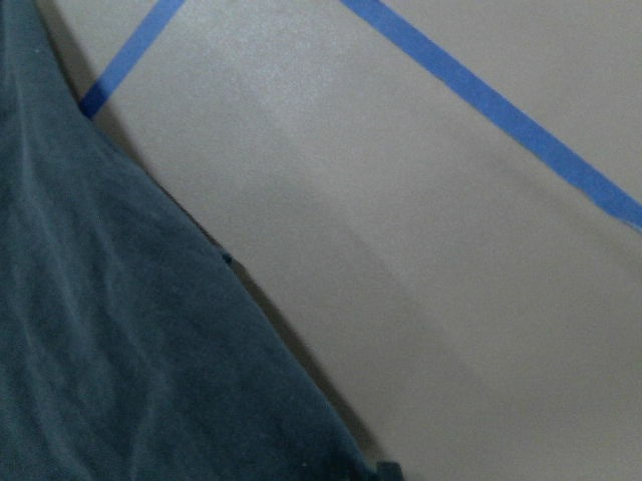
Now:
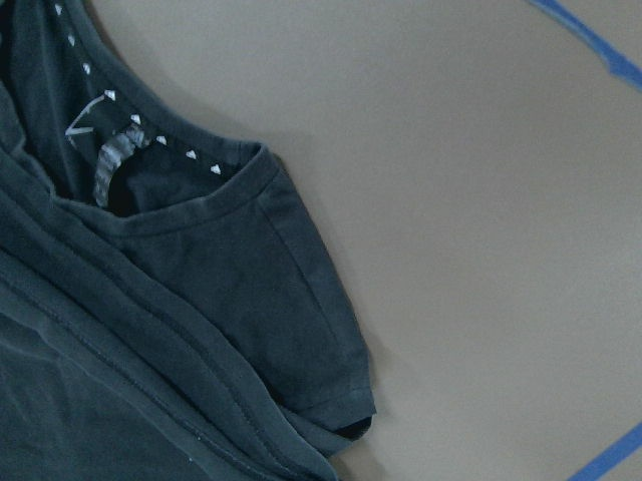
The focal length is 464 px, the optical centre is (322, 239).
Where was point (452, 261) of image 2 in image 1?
out of view
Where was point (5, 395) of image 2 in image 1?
out of view
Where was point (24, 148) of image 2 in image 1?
out of view
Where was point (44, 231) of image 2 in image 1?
out of view
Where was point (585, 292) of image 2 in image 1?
out of view
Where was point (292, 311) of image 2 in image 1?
out of view
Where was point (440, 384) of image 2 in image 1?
out of view
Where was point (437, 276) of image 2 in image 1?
out of view
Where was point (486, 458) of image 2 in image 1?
out of view
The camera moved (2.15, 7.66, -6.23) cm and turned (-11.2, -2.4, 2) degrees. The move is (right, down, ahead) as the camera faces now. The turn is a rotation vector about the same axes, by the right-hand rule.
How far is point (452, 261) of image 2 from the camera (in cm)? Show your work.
Same point in image 1: out of view, so can't triangulate
Depth by eye ≈ 24.6 cm
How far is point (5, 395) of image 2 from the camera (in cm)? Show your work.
Same point in image 1: out of view, so can't triangulate
Depth by eye ≈ 32.7 cm
